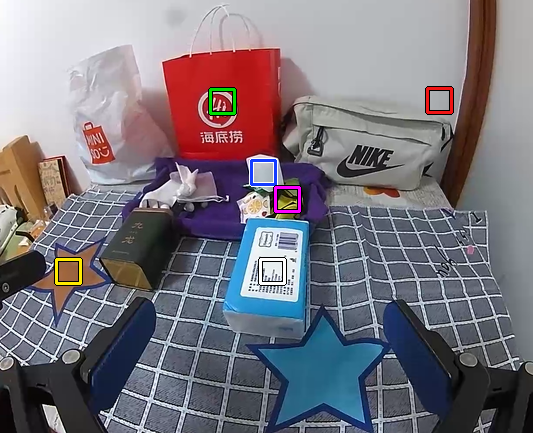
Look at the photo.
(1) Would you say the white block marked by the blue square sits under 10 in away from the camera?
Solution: No.
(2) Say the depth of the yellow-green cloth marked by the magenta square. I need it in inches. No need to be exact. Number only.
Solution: 18
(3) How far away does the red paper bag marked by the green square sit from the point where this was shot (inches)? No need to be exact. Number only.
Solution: 20
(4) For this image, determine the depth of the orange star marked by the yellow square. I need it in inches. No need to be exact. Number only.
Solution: 15
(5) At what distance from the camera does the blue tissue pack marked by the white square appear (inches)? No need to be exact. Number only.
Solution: 12
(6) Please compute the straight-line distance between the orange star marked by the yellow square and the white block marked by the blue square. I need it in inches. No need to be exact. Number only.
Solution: 15
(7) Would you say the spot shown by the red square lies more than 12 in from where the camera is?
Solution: Yes.
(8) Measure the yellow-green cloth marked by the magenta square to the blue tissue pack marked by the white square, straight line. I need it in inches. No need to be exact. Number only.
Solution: 7
